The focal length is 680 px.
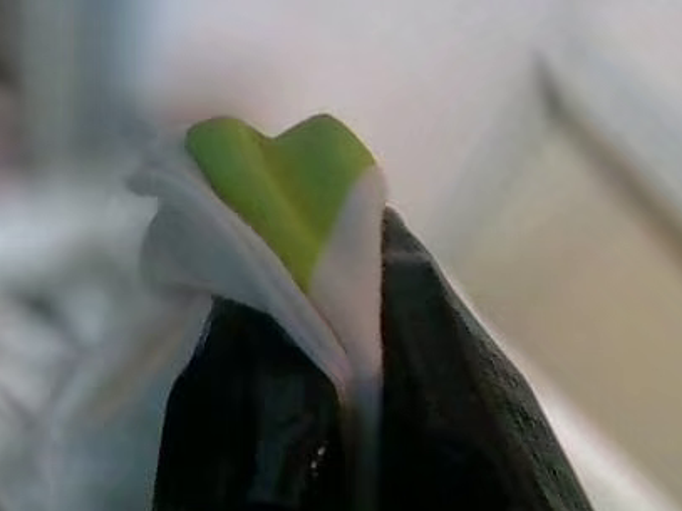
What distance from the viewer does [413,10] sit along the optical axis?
28.8 centimetres

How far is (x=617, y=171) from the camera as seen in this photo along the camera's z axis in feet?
1.093

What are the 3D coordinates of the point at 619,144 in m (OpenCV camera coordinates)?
(0.129, -0.052, 0.329)

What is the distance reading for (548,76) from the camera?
13.87 inches

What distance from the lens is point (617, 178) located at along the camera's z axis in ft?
1.095

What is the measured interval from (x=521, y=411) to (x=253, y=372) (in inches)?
0.97

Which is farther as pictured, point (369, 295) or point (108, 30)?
point (108, 30)

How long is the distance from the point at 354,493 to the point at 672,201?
0.291 meters

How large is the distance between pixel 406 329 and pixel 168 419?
24 mm

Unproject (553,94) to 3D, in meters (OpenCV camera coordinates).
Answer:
(0.108, -0.083, 0.353)

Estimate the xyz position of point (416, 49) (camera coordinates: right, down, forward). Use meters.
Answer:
(0.034, -0.095, 0.311)

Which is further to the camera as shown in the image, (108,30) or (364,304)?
(108,30)

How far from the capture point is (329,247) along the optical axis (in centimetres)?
7.0

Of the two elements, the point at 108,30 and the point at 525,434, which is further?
the point at 108,30

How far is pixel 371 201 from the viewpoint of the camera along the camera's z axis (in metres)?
0.075

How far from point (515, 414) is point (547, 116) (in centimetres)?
32.1

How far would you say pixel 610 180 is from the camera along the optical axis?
1.107 feet

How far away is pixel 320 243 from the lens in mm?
70

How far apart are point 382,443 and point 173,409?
2.0 centimetres

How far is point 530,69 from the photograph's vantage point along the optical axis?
1.181 feet

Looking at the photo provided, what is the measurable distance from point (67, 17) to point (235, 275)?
226 mm
